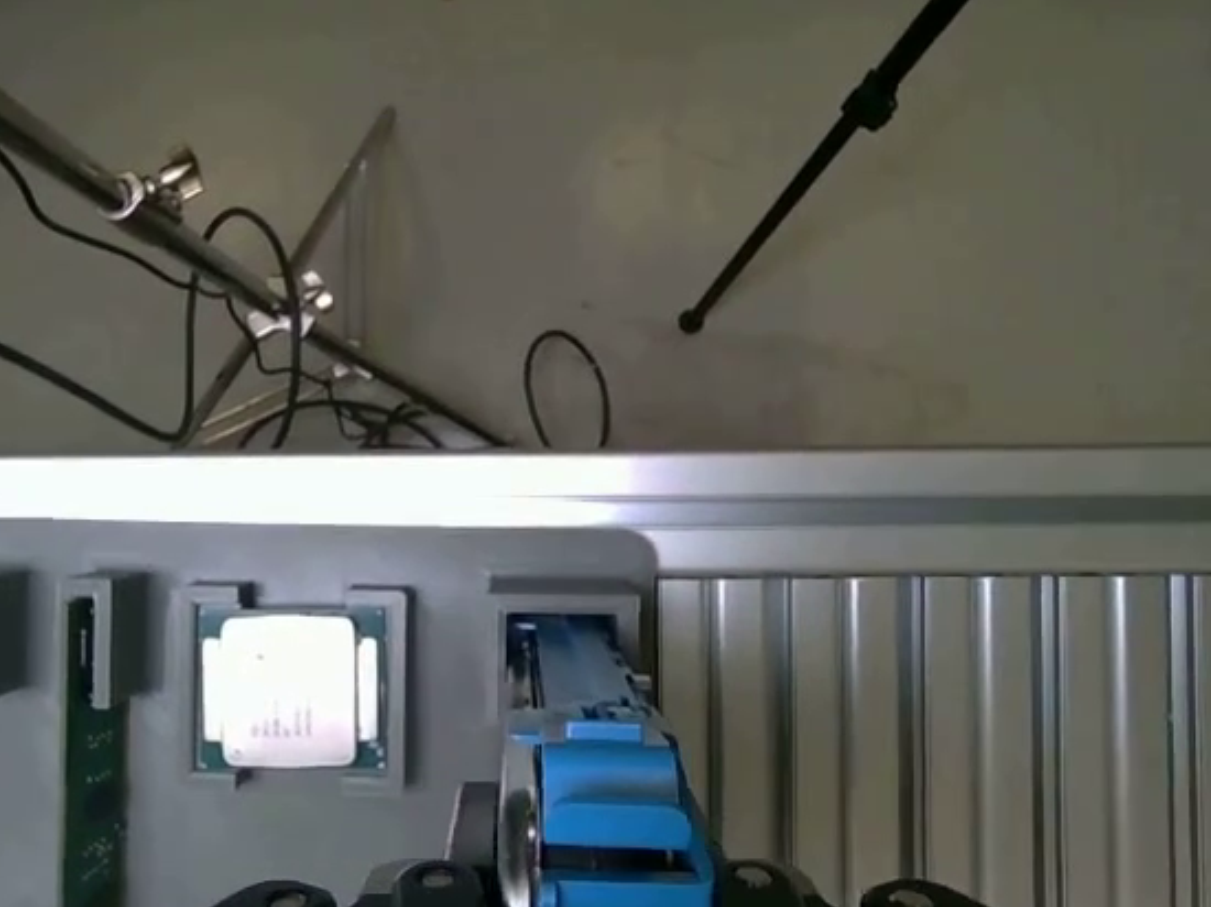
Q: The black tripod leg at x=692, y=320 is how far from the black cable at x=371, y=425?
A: 41.1 cm
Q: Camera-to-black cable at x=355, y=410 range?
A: 102.7 cm
